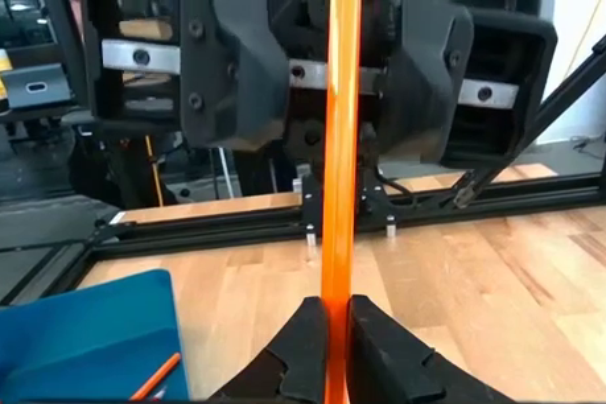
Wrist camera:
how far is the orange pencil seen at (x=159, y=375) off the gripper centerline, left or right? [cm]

left 13.1cm

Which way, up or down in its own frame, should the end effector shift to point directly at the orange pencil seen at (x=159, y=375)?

down

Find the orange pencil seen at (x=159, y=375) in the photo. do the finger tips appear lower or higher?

higher

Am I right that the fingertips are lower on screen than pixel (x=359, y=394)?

no

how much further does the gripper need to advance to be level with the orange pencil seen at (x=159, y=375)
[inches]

approximately 8.4in

